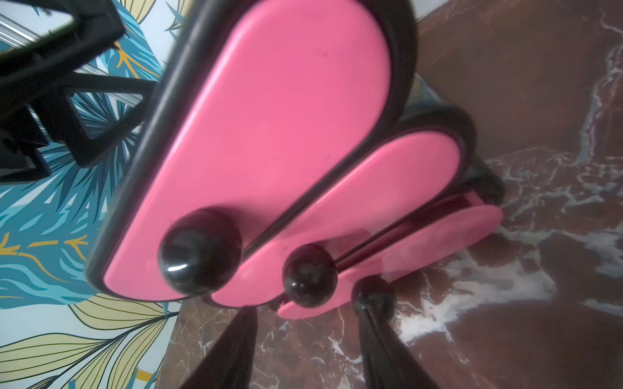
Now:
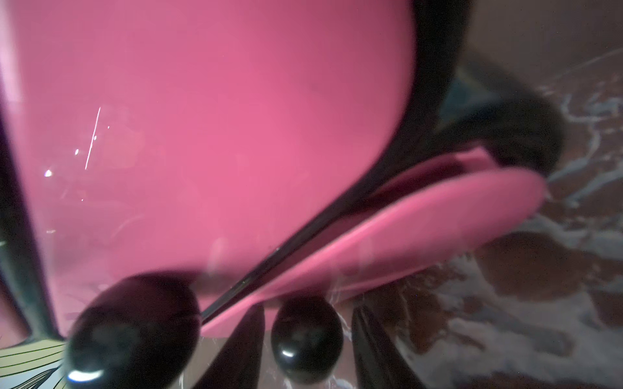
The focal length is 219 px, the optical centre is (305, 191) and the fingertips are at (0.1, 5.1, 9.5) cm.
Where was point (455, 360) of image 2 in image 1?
[457, 303]
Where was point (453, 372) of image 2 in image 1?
[457, 309]
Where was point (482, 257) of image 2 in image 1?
[471, 248]
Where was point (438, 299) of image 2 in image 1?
[446, 272]
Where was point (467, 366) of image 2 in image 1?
[464, 305]
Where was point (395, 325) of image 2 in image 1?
[420, 291]
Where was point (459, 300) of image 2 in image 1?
[459, 271]
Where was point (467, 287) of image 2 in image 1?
[462, 264]
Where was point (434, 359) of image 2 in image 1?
[445, 305]
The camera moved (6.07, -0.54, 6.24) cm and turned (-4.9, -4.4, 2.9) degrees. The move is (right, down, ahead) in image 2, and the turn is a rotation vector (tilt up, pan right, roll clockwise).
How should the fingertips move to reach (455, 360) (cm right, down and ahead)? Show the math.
Same point in image 1: (457, 303)
Lens distortion: small
With the camera's turn undone = (457, 303) rotated by (4.9, 4.4, -2.9) degrees = (482, 278)
Disparity in y = 278 - 360 = -82 px
Pixels from centre = 278 - 191 = 87 px
Depth = (focal length * move down - pixels from centre * move ahead) / disparity = (219 * (-0.54) - 87 * 6.24) / (-82) = (-118.26 - 542.88) / (-82) = -661.14 / (-82) = 8.1 cm
Right of the camera ~ 5.5 cm
Down from the camera ~ 5.8 cm
From the fingertips = (right, down, depth) - fingertips = (5.5, 5.8, 8.1) - (0.1, 5.1, 9.5) = (5.4, 0.7, -1.4) cm
If I closed now, would that point be between the fingertips? no
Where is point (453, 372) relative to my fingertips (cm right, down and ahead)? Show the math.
Same point in image 1: (457, 309)
Lens distortion: small
With the camera's turn undone = (457, 309) rotated by (4.9, 4.4, -2.9) degrees = (482, 284)
Disparity in y = 284 - 372 = -88 px
Pixels from centre = 284 - 191 = 93 px
Depth = (focal length * move down - pixels from centre * move ahead) / disparity = (219 * (-0.54) - 93 * 6.24) / (-88) = (-118.26 - 580.32) / (-88) = -698.58 / (-88) = 7.9 cm
Right of the camera ~ 5.4 cm
Down from the camera ~ 6.1 cm
From the fingertips = (right, down, depth) - fingertips = (5.4, 6.1, 7.9) - (0.1, 5.1, 9.5) = (5.3, 1.0, -1.6) cm
If I closed now, would that point be between the fingertips? no
